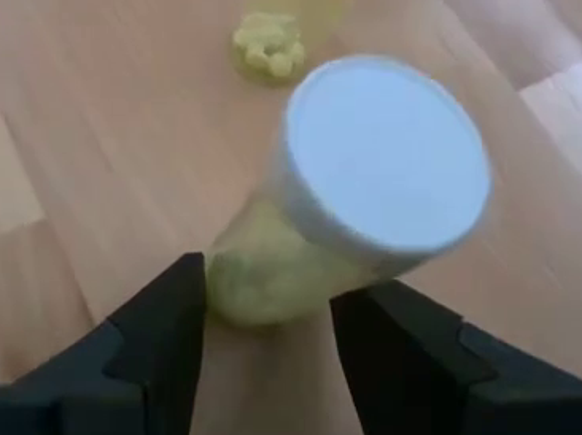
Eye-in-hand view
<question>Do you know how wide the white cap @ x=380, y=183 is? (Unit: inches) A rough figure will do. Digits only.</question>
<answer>1</answer>
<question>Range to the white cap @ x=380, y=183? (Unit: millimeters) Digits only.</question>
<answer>56</answer>
